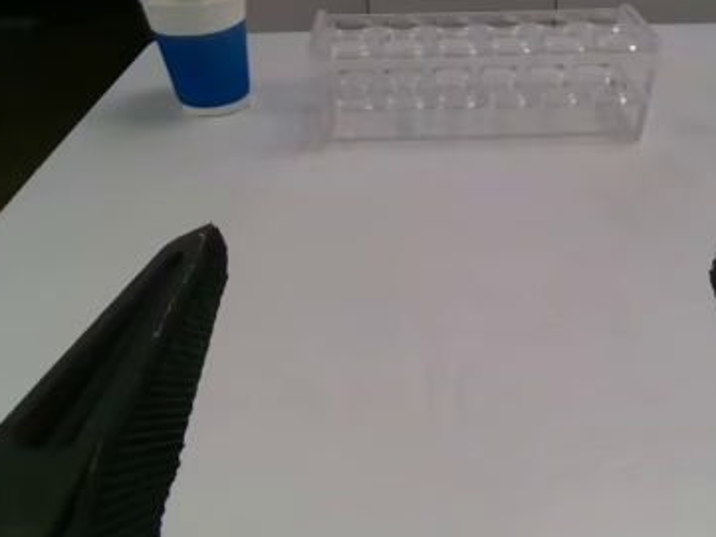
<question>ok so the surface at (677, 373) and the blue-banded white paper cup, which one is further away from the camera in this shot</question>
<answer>blue-banded white paper cup</answer>
